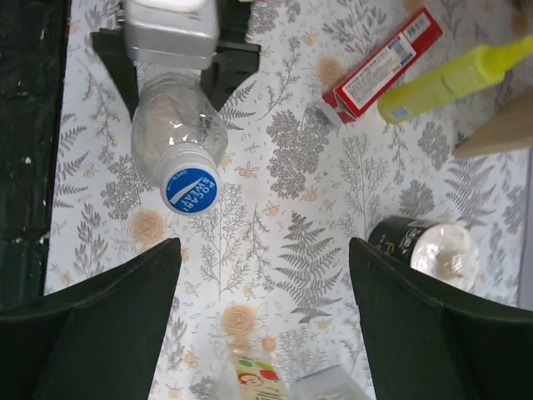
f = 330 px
Holding the yellow squeeze bottle seen at <478, 70> still, which way must the gripper be shifted, left or right as the camera sees it, to end up at the yellow squeeze bottle seen at <478, 70>?
Answer:
Right
Would moving the gripper right in the camera's view bring it closer to the yellow squeeze bottle seen at <478, 70>?
Answer:
Yes
If this photo were flipped top to bottom, which half would the red carton seen at <360, 89> appear in, left or right?
Answer:
Right
